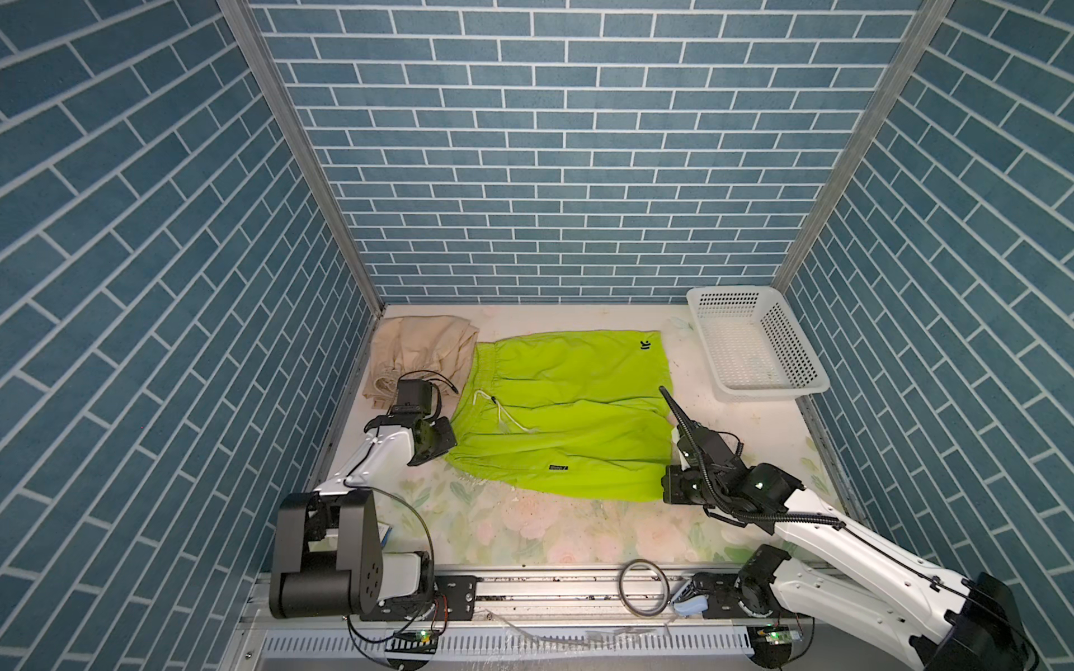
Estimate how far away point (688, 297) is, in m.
1.13
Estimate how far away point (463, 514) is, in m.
0.86
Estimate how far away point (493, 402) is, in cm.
100.0
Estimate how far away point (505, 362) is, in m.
1.07
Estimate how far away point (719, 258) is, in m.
1.16
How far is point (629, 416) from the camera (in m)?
0.98
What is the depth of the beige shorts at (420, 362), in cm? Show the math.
Real size ≈ 25.5 cm
Edge pixels: (371, 362), (469, 363)
Size in the image = √((469 - 371)² + (363 - 362)²) = 98 px
Focal length ≈ 410 px
Distance from the camera = focal length · real size / size in the image = 410 · 25.5 / 98 = 106.7 cm
